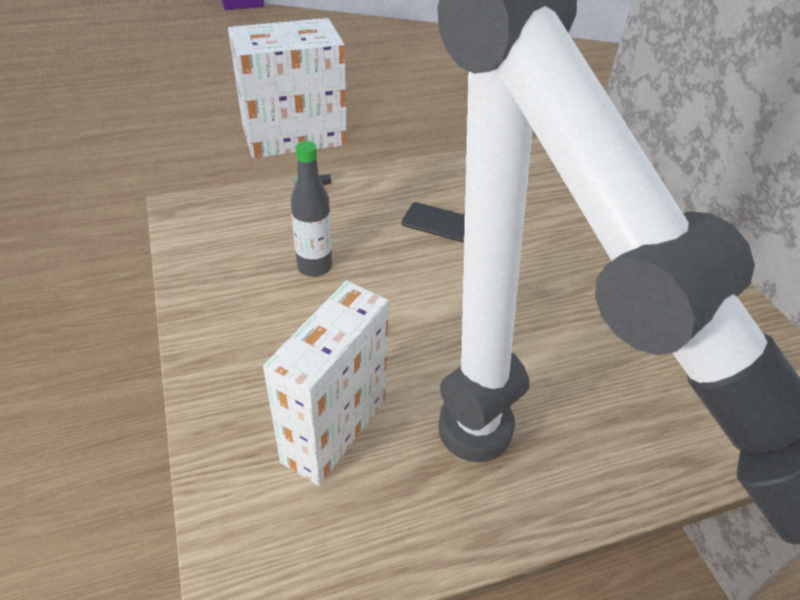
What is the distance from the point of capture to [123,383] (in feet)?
5.392

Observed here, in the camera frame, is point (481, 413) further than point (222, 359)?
No

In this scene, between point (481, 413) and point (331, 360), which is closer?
point (331, 360)

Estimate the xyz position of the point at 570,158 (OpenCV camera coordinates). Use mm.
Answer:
(125, -104, 469)

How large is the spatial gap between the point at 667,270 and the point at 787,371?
0.123 metres

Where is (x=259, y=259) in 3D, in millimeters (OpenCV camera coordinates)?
(-240, -69, 1092)

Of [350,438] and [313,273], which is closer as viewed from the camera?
[350,438]

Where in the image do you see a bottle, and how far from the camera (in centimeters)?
(310, 215), 97.6 centimeters

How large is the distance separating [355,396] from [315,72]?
1.713 meters

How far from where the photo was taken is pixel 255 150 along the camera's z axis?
235.6 cm

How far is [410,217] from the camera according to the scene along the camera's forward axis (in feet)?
3.860

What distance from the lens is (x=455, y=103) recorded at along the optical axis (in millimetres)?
2731

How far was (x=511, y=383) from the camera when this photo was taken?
0.773 metres

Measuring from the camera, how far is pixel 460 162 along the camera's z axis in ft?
4.346

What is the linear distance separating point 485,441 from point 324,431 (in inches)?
8.37

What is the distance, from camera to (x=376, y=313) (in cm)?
74.0

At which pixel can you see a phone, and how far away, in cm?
(435, 221), 117.1 cm

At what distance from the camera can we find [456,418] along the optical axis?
31.66 inches

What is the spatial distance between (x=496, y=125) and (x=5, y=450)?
147.1 centimetres
